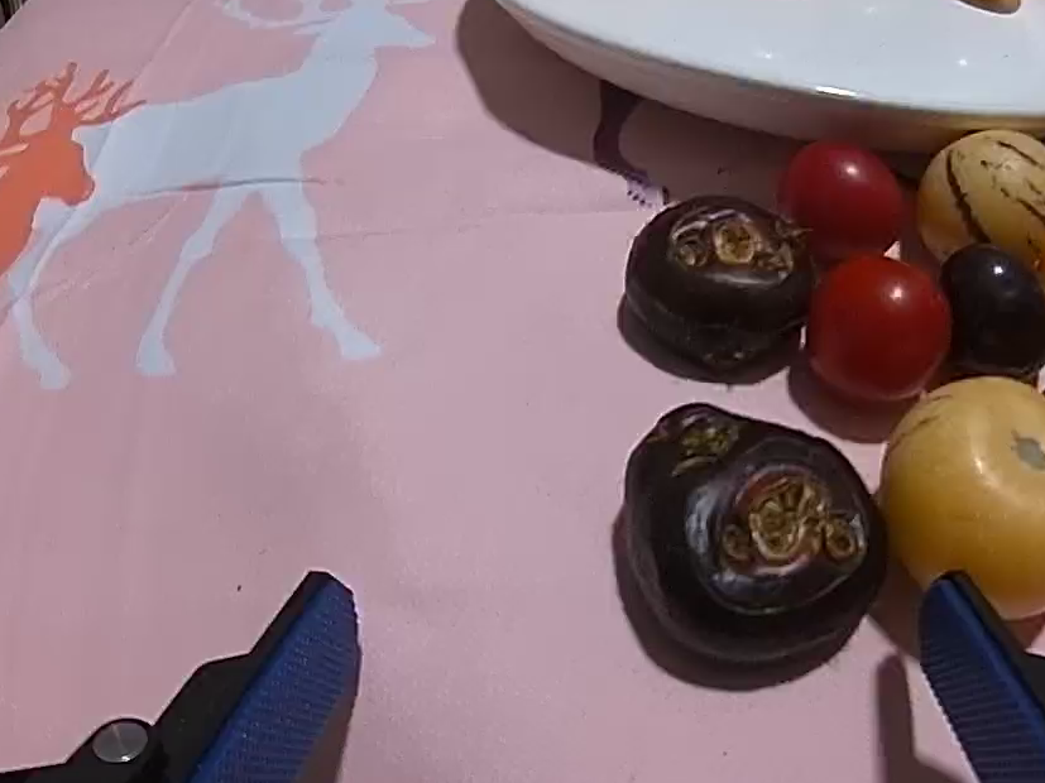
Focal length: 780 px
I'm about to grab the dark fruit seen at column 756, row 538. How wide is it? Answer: ~4.4 centimetres
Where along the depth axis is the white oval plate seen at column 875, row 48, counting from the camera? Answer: ~24.8 centimetres
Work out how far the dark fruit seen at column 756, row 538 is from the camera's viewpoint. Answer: ~11.9 centimetres
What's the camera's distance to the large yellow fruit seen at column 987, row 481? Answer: ~11.4 centimetres
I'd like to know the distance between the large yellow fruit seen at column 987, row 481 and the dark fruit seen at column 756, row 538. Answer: ~3.8 centimetres
